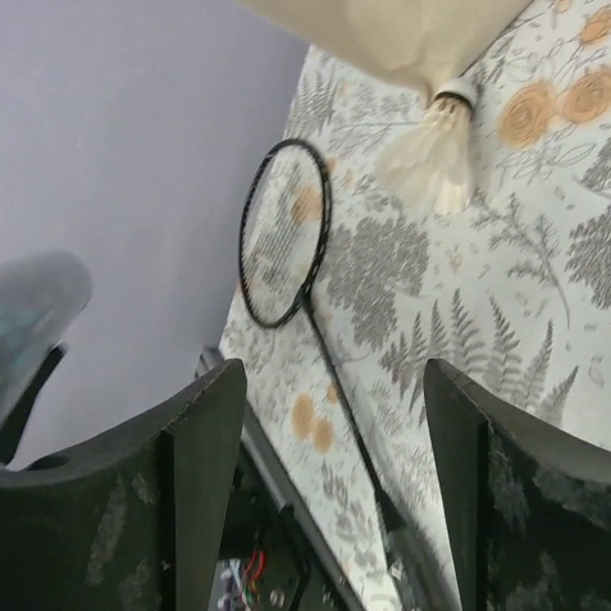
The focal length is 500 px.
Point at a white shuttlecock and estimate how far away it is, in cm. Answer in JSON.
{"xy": [424, 168], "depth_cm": 29.5}
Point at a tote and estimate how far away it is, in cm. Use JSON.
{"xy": [410, 41], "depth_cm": 32.8}
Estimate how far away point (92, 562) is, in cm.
6.1
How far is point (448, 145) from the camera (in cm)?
29.7
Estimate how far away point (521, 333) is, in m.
0.272
